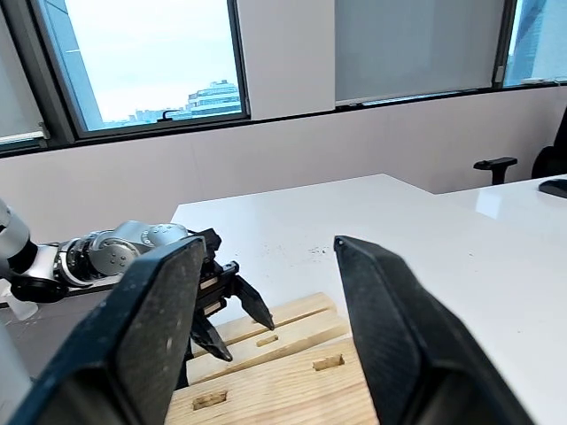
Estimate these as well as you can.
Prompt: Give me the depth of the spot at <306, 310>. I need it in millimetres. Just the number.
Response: 405

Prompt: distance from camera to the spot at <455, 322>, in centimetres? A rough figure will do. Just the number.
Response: 6

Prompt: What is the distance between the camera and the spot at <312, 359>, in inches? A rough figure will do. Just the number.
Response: 12

